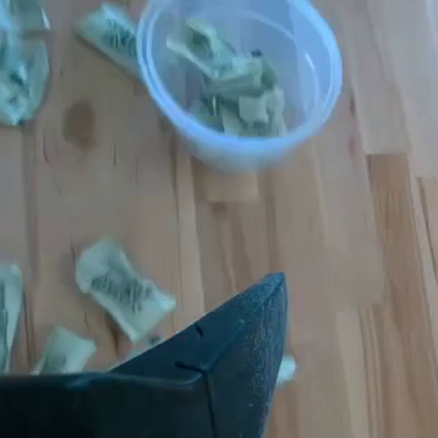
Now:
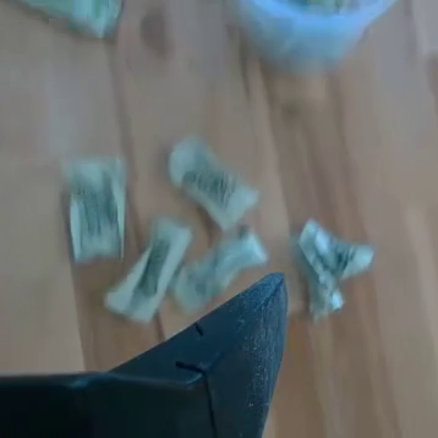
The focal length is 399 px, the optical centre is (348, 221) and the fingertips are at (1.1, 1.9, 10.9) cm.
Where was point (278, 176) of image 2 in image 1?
[199, 278]
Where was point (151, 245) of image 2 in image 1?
[43, 360]
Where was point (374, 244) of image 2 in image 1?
[298, 353]
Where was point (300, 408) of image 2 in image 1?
out of view
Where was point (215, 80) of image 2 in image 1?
[141, 176]
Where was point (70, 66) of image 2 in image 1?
out of view
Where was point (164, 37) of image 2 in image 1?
[91, 130]
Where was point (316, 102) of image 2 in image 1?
[247, 198]
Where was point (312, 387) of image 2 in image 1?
out of view
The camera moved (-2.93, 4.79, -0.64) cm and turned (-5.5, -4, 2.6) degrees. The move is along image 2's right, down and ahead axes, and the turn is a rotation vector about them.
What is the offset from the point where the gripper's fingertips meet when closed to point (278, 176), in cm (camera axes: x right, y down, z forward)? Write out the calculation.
In image 1: (199, 278)
Lens distortion: small
With the camera's turn undone = (199, 278) rotated by (5.5, 4, -2.6) degrees = (233, 244)
Disparity in y = 244 - 176 = 68 px
Pixels from centre = 244 - 221 = 23 px
Depth = (focal length * move down - pixels from centre * move ahead) / disparity = (399 * 4.79 - 23 * (-0.64)) / 68 = (1911.21 - (-14.72)) / 68 = 1925.93 / 68 = 28.3 cm
Right of the camera = (x - centre x) * depth / focal length = (278 - 348) * 28.3 / 399 = -5.0 cm
Down from the camera = (y - centre y) * depth / focal length = (176 - 221) * 28.3 / 399 = -3.2 cm
From the fingertips = (right, down, depth) - fingertips = (-5.0, -3.2, 28.3) - (1.1, 1.9, 10.9) = (-6.1, -5.1, 17.4) cm
Between the fingers? no
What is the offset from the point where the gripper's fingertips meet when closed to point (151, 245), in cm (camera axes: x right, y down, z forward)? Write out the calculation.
In image 1: (43, 360)
Lens distortion: small
With the camera's turn undone = (43, 360) rotated by (5.5, 4, -2.6) degrees = (98, 325)
Disparity in y = 325 - 245 = 80 px
Pixels from centre = 325 - 221 = 104 px
Depth = (focal length * move down - pixels from centre * move ahead) / disparity = (399 * 4.79 - 104 * (-0.64)) / 80 = (1911.21 - (-66.56)) / 80 = 1977.77 / 80 = 24.7 cm
Right of the camera: about -12.3 cm
Down from the camera: about 1.5 cm
From the fingertips = (right, down, depth) - fingertips = (-12.3, 1.5, 24.7) - (1.1, 1.9, 10.9) = (-13.4, -0.4, 13.8) cm
Between the fingers? no
